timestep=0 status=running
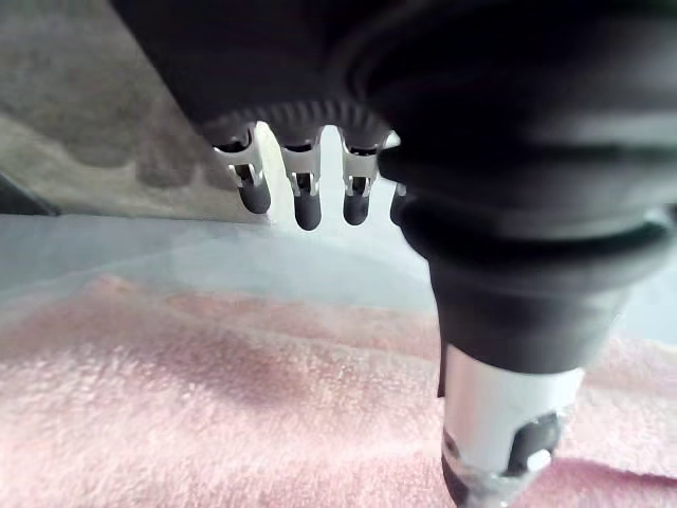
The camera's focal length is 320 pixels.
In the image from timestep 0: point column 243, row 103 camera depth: 0.082 meters
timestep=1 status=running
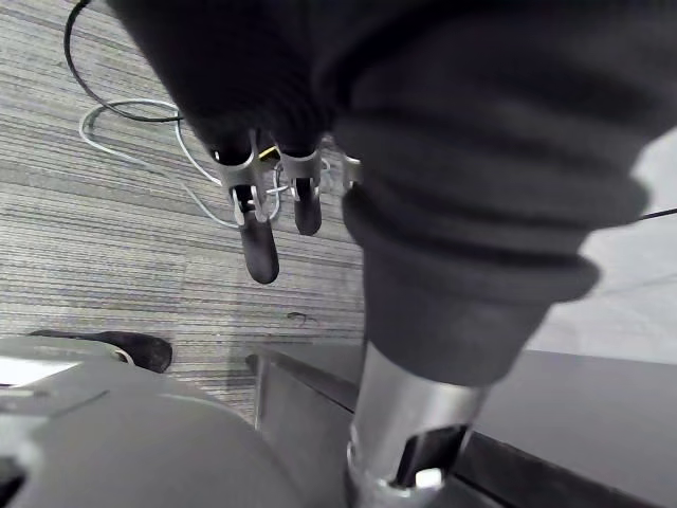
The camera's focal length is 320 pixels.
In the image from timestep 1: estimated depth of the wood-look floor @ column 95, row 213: 0.496 meters
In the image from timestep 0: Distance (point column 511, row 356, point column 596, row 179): 0.040 meters
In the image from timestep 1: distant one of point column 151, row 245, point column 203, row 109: point column 151, row 245
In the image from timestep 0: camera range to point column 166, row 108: 0.141 meters
